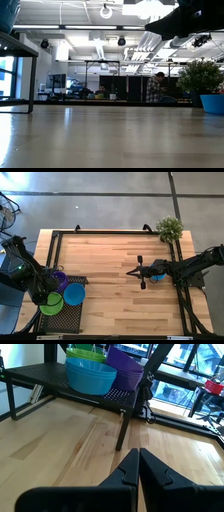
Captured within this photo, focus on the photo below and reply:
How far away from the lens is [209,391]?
197.0 cm

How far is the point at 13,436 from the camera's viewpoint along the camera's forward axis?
0.39 meters

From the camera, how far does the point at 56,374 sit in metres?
0.44

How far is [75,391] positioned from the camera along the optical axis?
34.9 centimetres

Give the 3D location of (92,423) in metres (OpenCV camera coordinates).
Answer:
(-0.063, -0.013, 0.516)

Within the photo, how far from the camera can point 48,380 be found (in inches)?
14.91

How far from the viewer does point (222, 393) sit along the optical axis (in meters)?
1.96

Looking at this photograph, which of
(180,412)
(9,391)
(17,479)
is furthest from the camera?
(180,412)

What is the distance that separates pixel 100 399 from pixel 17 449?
0.22 m

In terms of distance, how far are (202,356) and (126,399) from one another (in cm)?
343.5

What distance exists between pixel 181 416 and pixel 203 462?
32.7 centimetres

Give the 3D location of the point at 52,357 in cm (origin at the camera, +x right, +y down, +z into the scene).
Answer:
(-21.5, -25.8, 56.9)

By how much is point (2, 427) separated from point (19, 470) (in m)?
0.16

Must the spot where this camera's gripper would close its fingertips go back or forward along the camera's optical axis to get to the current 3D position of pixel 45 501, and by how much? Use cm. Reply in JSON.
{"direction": "back", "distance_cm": 7.2}

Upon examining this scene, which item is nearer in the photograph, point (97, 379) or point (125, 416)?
point (97, 379)

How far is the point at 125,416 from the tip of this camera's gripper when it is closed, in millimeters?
260

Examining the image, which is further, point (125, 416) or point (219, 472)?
point (219, 472)

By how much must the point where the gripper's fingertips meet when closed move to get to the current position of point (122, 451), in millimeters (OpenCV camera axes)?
(11, 48, 314)

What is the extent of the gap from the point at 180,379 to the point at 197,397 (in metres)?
1.61

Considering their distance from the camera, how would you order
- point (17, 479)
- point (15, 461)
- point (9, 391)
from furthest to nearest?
point (9, 391), point (15, 461), point (17, 479)

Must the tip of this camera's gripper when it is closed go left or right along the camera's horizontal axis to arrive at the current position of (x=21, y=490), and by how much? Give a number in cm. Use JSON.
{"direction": "left", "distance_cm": 17.8}

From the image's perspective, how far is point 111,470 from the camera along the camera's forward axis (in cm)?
35.6

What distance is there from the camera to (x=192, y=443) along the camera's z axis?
539mm

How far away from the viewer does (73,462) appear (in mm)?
353

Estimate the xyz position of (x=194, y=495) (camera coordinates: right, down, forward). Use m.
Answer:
(0.020, 0.017, 0.035)

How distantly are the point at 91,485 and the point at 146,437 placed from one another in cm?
27.2
